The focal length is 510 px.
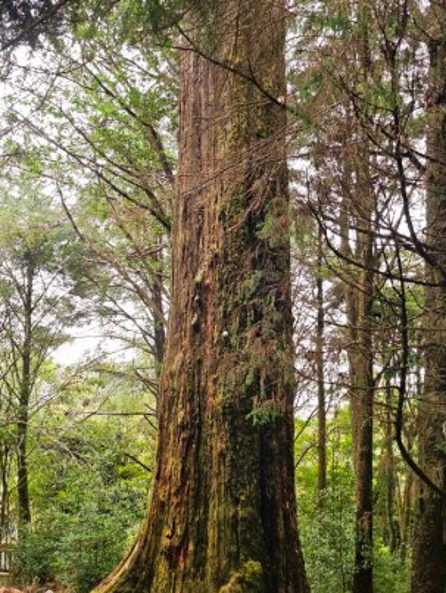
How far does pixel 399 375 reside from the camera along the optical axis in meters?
2.76

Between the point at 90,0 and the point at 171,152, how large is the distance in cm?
592

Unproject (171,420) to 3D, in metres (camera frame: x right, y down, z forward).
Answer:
(-0.46, 1.10, 4.52)

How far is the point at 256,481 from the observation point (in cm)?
416

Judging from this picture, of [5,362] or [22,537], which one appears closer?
[22,537]

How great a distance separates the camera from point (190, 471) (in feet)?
14.0

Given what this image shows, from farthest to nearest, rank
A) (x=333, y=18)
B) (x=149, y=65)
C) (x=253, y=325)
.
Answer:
(x=149, y=65), (x=253, y=325), (x=333, y=18)

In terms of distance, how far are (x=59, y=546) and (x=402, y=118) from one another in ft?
21.4

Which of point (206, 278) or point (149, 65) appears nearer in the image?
point (206, 278)

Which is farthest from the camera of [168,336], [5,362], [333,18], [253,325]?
[5,362]

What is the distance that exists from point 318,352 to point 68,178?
20.1 feet

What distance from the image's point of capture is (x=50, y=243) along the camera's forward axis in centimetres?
1131

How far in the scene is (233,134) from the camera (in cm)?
474

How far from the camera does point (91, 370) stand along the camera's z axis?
9.76m

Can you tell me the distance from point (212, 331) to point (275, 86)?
2.26 metres

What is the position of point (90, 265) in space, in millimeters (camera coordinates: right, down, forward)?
(-2741, -636, 10415)

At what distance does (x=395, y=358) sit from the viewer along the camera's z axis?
3.02 metres

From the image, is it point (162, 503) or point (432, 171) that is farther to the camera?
point (162, 503)

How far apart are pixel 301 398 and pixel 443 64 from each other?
2.82 metres

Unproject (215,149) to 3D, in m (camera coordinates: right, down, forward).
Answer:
(-0.07, -1.38, 4.80)

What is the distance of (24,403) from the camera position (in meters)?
10.1

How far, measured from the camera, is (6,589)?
5.13m

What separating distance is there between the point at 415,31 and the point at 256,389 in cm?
276
